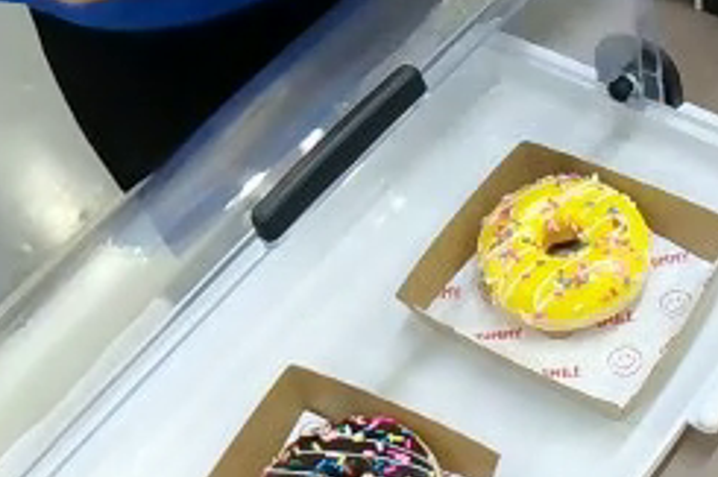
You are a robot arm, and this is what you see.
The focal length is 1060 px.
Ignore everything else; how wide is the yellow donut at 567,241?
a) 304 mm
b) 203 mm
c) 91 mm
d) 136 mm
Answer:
c)
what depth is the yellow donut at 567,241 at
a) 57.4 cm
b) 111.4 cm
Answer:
a)
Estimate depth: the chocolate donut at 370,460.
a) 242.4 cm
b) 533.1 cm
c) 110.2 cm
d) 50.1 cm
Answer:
d)
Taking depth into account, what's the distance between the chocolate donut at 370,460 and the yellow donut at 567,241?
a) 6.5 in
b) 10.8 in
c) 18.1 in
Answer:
a)
